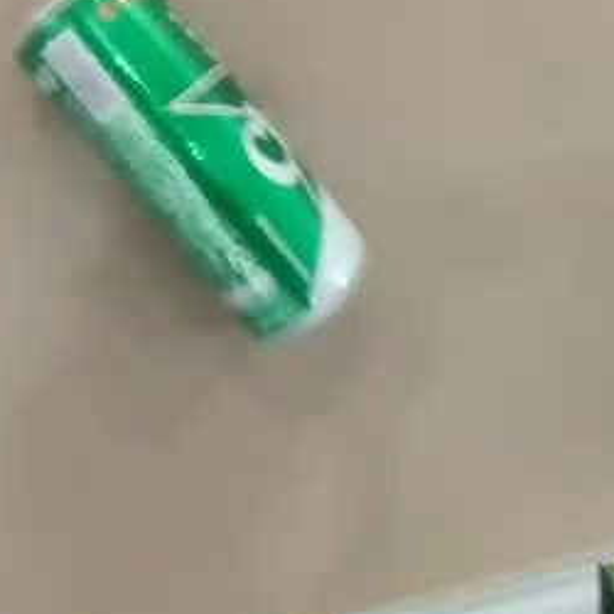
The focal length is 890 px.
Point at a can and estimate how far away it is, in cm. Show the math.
Pixel: (187, 182)
Endpoints: (142, 200), (253, 103)
Span in the image = sqrt((253 - 142)^2 + (200 - 103)^2) = 147 px
Actual span: about 4.8 cm
Depth = focal length * actual span / span in the image = 890 * 4.8 / 147 = 29.1 cm
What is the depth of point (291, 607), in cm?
36.6
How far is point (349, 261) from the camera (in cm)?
29.7
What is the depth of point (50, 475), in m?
0.332
